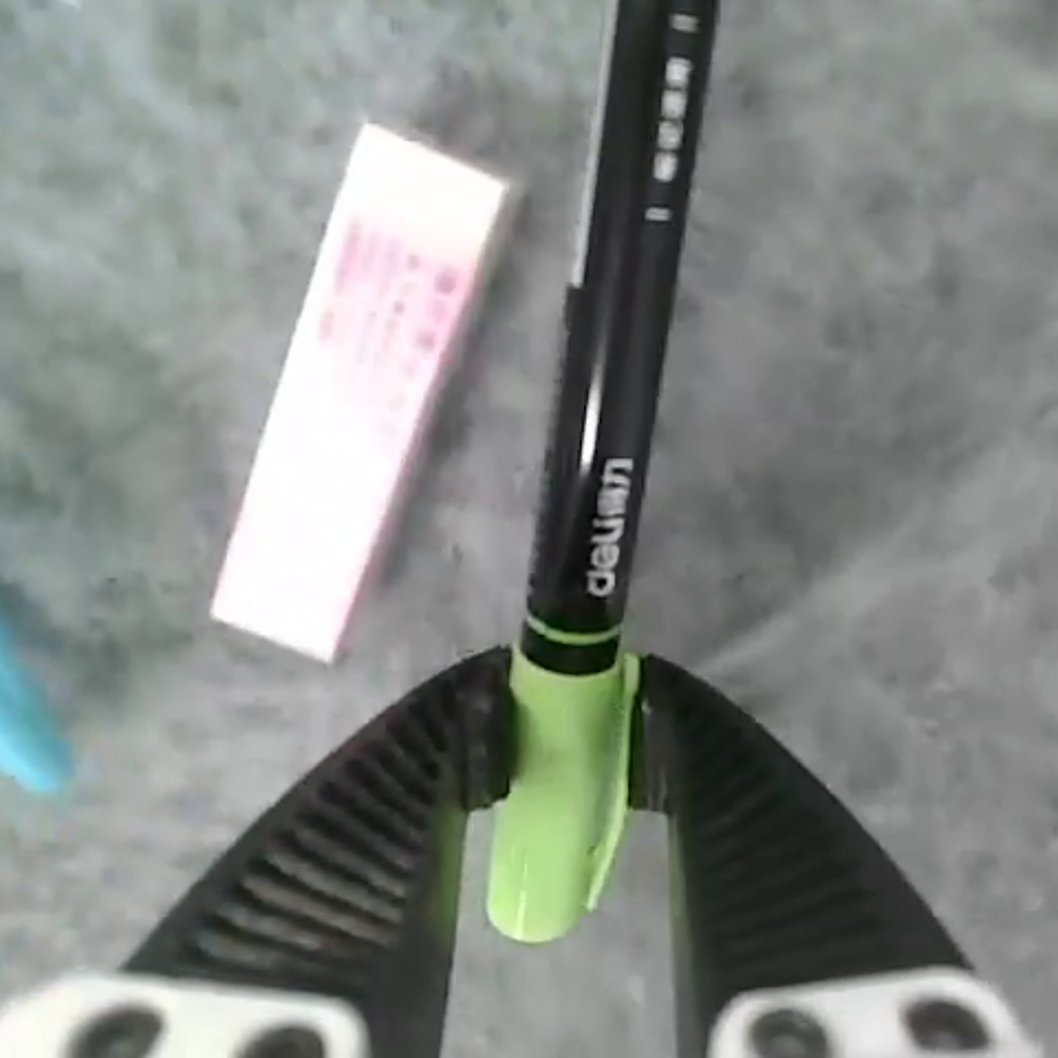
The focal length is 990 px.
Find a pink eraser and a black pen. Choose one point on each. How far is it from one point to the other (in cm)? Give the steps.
Pink eraser: pixel (364, 384), depth: about 11.1 cm
Black pen: pixel (629, 289), depth: about 10.0 cm
Difference in the image plane: about 3.1 cm
Depth difference = 11.1 - 10.0 = 1.1 cm
Total distance = sqrt(difference in the image plane^2 + depth difference^2) = sqrt(3.1^2 + 1.1^2) = 3.3 cm
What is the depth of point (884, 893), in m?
0.088
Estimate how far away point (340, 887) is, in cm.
8.9
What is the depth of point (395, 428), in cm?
11.3
